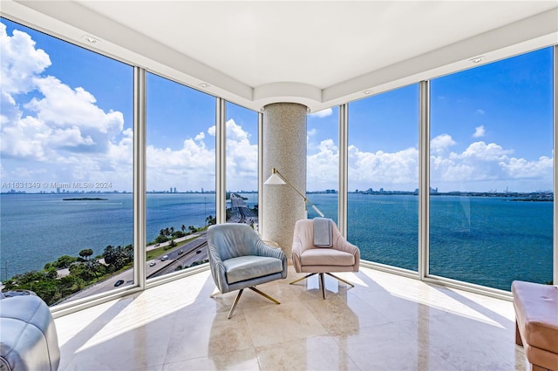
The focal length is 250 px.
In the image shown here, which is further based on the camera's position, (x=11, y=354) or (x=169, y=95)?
(x=169, y=95)

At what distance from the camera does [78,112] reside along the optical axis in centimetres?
270

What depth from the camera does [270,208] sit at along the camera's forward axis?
14.6 ft

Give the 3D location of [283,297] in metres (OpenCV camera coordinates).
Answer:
(0.06, 1.31, 2.97)

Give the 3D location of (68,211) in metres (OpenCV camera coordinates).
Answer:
(-2.23, 0.27, 2.68)

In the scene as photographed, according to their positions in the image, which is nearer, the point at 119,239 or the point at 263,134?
the point at 119,239

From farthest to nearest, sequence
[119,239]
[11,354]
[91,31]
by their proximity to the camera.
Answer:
[119,239]
[91,31]
[11,354]

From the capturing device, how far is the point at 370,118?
4414 mm

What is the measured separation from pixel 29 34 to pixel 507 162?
535cm

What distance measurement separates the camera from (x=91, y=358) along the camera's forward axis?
6.15ft

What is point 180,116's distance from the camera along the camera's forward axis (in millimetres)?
3701

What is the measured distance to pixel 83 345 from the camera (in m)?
2.03

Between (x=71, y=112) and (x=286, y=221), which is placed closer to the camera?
(x=71, y=112)

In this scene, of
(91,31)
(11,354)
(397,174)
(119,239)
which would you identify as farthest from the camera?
(397,174)

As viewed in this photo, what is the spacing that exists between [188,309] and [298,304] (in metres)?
1.17

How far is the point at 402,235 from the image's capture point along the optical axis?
406cm

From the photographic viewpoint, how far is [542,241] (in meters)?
2.88

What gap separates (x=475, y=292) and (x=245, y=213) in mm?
3485

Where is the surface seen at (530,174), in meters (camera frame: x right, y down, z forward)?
(2.95, -0.13, 2.96)

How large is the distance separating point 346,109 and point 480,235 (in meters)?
2.75

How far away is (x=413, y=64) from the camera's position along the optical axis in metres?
3.32

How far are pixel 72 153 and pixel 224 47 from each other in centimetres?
208

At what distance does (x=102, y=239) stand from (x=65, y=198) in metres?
0.58
